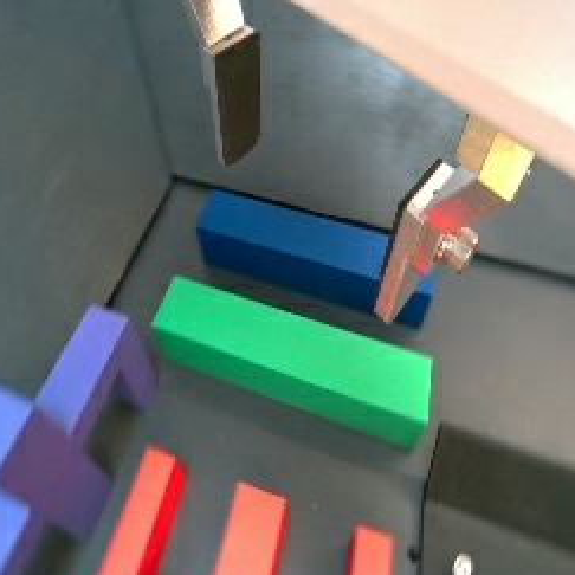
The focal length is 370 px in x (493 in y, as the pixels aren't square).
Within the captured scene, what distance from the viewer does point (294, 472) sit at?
0.846 feet

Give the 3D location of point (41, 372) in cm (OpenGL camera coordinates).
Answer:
(-18.8, -4.9, -27.9)

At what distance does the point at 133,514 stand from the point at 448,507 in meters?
0.197

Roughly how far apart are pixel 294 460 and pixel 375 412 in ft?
0.205

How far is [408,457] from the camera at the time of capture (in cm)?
26.1

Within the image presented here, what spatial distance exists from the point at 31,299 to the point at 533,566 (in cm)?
36.9

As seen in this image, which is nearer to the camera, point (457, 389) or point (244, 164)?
point (457, 389)

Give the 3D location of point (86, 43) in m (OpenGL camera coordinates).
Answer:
(-0.191, 0.174, -0.346)

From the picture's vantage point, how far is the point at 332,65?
346 mm

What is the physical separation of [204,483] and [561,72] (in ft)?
0.844

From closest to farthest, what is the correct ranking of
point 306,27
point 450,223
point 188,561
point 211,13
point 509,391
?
1. point 450,223
2. point 211,13
3. point 188,561
4. point 509,391
5. point 306,27

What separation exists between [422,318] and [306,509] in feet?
0.468

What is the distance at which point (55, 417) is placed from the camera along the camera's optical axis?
0.209m

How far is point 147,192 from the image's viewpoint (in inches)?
14.59

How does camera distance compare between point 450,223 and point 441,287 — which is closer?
point 450,223

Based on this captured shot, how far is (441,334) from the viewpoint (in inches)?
12.03

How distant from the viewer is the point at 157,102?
0.391 metres

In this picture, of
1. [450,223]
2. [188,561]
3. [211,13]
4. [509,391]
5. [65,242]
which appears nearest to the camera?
[450,223]

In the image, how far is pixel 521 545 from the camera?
0.228 meters

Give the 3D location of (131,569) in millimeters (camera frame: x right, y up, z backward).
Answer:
(-88, -119, -206)

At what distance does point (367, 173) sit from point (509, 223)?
0.128 metres

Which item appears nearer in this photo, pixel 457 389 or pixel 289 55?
pixel 457 389

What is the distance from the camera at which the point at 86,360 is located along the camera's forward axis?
0.227 m
